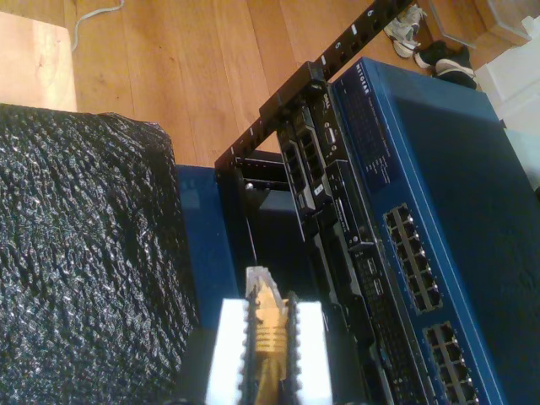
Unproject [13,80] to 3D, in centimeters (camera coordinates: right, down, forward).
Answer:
(-30.4, -13.9, 60.0)

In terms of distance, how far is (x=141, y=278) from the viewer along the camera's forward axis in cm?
49.2

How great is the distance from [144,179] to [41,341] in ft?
0.607

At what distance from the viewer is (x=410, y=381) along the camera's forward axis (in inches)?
16.06

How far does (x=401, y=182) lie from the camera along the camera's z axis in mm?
434

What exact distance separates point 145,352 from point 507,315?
31.6 centimetres

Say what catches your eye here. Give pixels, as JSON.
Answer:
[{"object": "thin yellow-orange network cable", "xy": [268, 342]}]

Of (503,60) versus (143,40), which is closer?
(143,40)

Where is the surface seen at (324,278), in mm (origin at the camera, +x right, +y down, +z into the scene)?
(45, 74, 483)

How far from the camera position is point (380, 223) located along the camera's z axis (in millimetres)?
449

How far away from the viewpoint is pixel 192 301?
0.521 meters

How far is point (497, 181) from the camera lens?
520 millimetres

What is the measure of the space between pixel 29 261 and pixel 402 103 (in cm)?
35.5

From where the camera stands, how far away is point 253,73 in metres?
2.148

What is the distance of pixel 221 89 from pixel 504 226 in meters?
1.628

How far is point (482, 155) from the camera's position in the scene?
52.4cm

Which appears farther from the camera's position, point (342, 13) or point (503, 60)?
point (503, 60)

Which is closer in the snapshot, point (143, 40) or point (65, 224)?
point (65, 224)
